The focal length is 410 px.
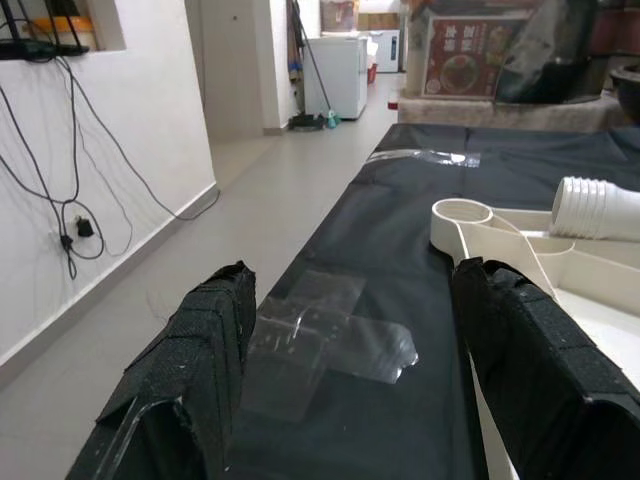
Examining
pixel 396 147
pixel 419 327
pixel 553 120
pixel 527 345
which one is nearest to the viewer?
pixel 527 345

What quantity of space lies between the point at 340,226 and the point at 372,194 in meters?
0.093

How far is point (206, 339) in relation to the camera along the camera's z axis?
0.229 feet

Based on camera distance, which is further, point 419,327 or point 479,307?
point 419,327

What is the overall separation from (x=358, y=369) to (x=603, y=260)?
0.205 metres

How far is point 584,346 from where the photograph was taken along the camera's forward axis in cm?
6.6

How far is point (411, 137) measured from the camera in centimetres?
74.9

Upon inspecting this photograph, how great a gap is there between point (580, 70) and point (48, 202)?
5.147 ft

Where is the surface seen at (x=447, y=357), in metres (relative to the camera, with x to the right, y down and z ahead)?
(0.083, 0.079, 0.267)

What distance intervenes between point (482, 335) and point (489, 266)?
0.64 inches

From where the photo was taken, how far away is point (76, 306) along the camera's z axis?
1.425 m

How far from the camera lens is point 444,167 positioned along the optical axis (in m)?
0.586

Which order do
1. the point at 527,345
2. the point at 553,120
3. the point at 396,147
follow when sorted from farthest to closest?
the point at 553,120 > the point at 396,147 > the point at 527,345

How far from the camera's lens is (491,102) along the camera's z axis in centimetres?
106.0

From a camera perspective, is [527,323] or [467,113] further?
[467,113]

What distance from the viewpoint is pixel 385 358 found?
0.877 feet

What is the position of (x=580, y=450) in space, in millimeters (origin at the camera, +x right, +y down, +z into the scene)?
(39, 32, 62)

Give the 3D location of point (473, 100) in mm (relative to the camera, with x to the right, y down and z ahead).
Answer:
(403, -361, 1075)

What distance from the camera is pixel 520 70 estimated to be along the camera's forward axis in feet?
3.289

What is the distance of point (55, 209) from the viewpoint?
131.2 centimetres

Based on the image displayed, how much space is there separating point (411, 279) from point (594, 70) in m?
1.036

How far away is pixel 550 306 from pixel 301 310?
0.813ft

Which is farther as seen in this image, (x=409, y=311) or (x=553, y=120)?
(x=553, y=120)
